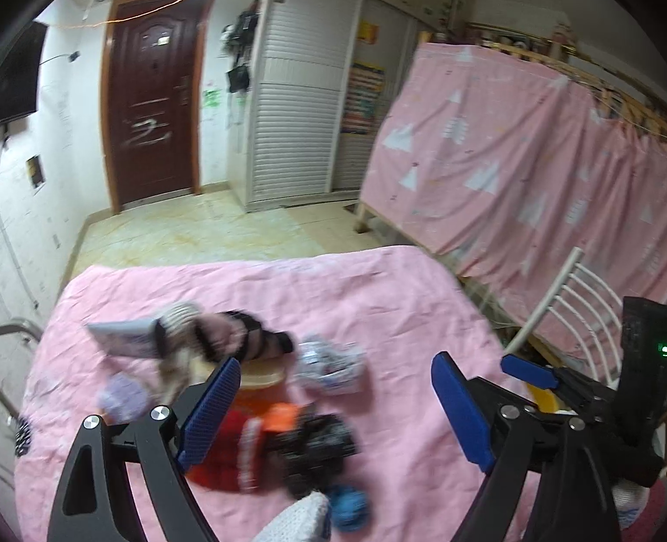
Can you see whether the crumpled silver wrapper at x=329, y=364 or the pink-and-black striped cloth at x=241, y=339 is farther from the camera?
crumpled silver wrapper
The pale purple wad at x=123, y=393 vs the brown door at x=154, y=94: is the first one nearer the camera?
yes
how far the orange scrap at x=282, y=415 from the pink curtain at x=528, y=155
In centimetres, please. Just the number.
145.0
